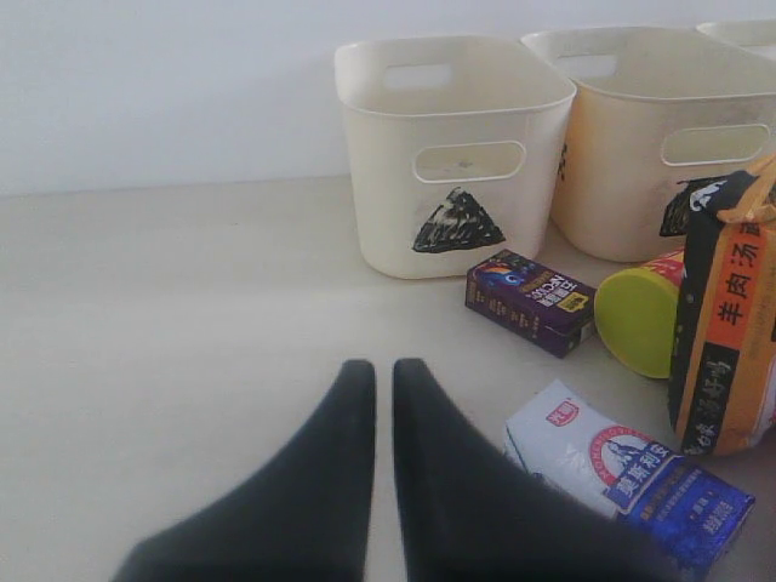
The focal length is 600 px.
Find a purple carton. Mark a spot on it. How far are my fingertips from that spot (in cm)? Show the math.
Where the fingertips would meet: pixel (393, 423), depth ≈ 12.0 cm
Purple carton: pixel (546, 306), depth ≈ 39.5 cm
Ahead = object depth − fingertip depth = 39.5 − 12.0 = 27.5 cm
Right of the fingertips ≈ 10.5 cm
Down from the fingertips ≈ -0.4 cm
Total distance = √(ahead² + right² + down²) = √(27.5² + 10.5² + (-0.4)²) = 29.4 cm
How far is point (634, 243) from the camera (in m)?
0.480
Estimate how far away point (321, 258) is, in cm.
52.0
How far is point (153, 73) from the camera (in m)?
0.601
